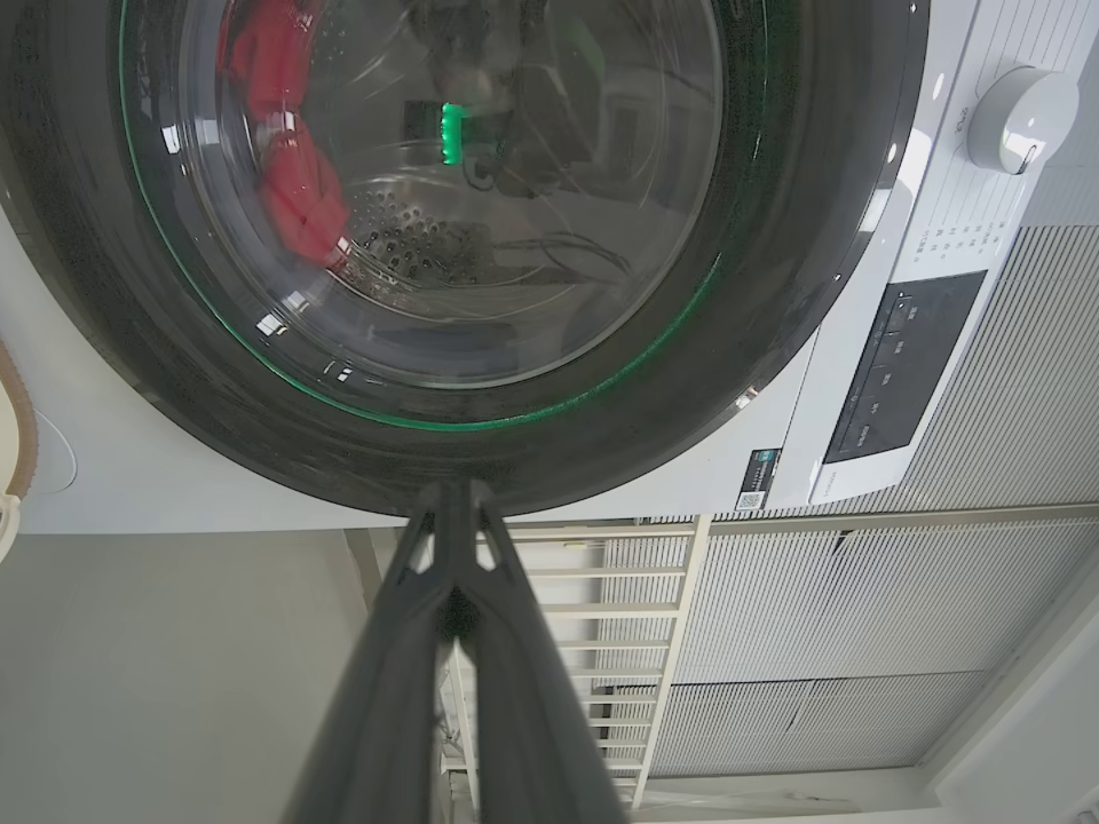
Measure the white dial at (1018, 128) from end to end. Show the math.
Actual span ≈ 5.4 cm
Opposite edges: (1008, 173), (1034, 68)
Apparent span = √((1034 − 1008)² + (173 − 68)²) = 108 px
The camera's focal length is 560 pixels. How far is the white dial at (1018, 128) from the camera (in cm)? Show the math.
Distance from the camera = focal length × actual span / apparent span = 560 × 5.4 / 108 = 28.0 cm
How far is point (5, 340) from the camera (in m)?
0.394
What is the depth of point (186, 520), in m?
0.466
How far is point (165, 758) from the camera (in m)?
0.816
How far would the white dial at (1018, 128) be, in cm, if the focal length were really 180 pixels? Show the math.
Distance from the camera = focal length × actual span / apparent span = 180 × 5.4 / 108 = 9.0 cm
